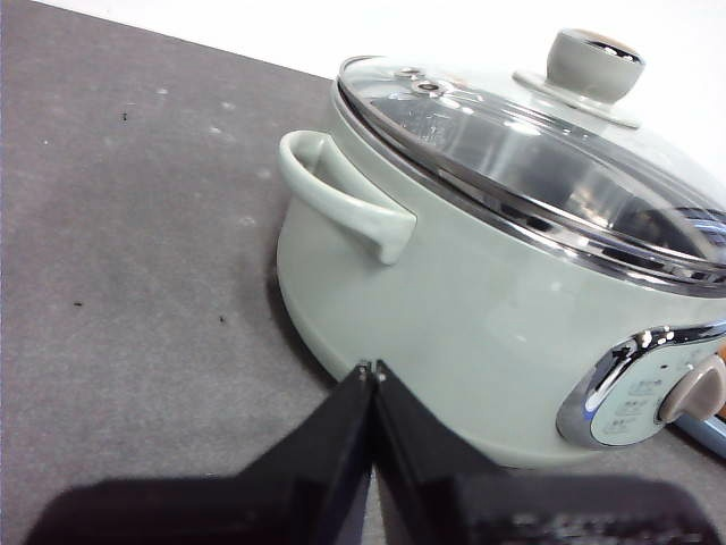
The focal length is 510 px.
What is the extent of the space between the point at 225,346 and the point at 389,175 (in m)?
0.138

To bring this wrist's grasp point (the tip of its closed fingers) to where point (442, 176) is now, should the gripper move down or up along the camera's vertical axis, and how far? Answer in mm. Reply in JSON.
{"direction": "up", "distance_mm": 64}

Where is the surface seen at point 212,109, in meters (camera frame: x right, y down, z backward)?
(-0.162, -0.167, -0.528)

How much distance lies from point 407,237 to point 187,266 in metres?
0.174

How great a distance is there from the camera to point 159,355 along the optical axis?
0.854 feet

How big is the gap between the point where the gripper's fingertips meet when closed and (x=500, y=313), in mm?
86

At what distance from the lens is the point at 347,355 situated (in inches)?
9.77

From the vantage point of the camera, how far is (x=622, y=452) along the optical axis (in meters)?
0.318

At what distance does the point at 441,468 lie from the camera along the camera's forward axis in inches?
3.15

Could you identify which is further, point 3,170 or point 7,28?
point 7,28

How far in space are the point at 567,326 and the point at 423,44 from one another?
0.694 metres

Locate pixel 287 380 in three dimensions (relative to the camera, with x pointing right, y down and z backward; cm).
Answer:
(-4.5, 5.8, -27.5)

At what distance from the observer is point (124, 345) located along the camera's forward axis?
0.847 ft

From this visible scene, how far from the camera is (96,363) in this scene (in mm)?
245

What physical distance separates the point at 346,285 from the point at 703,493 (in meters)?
0.261

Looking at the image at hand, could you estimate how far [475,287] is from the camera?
0.200 meters

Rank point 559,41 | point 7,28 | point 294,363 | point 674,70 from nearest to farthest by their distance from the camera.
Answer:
point 559,41, point 294,363, point 7,28, point 674,70

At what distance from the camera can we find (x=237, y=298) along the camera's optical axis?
1.029 ft

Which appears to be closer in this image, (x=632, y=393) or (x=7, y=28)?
(x=632, y=393)

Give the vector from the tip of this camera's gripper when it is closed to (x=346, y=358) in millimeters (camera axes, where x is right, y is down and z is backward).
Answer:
(-12, 14, -116)

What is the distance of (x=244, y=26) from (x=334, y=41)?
0.127 meters

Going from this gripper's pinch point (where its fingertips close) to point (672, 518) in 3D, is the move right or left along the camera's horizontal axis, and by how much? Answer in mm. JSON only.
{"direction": "right", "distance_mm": 30}

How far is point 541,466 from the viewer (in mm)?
252

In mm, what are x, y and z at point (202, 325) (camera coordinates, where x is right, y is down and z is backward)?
(-94, 29, -286)

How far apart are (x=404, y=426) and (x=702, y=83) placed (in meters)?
1.006

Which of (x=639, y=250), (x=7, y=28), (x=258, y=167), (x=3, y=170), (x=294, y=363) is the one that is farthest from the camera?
(x=7, y=28)

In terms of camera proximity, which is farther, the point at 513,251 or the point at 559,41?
the point at 559,41
